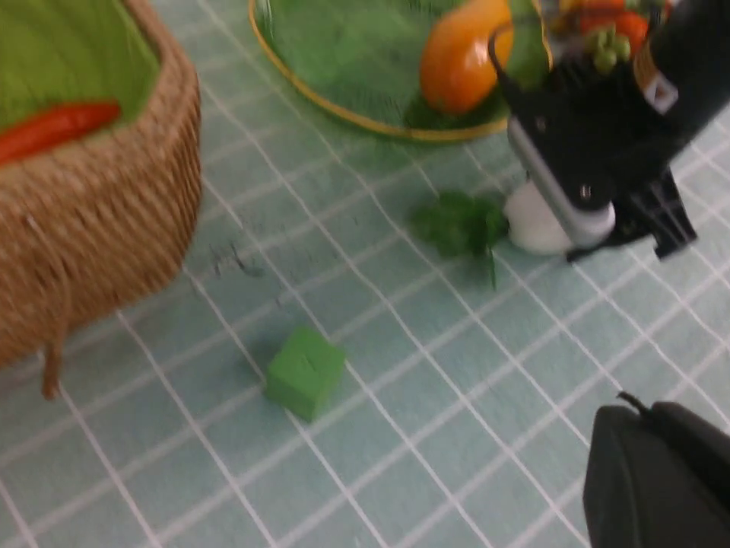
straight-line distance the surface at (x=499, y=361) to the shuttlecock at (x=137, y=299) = not found
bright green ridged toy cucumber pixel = can't see any bright green ridged toy cucumber
